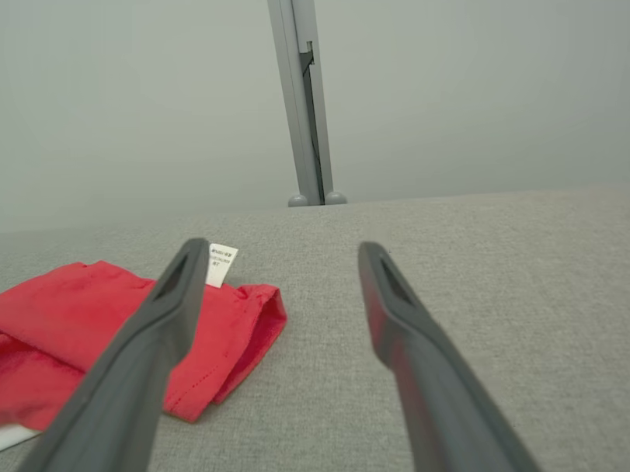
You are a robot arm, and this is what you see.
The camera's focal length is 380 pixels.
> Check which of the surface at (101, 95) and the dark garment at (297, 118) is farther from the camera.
I can't tell, because I don't see any dark garment.
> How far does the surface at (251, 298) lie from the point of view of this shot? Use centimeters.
23.3 cm.
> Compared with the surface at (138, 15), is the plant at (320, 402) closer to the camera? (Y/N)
I can't see the plant here.
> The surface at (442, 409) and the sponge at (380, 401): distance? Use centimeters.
I can't tell, because I don't see any sponge.
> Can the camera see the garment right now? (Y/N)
Y
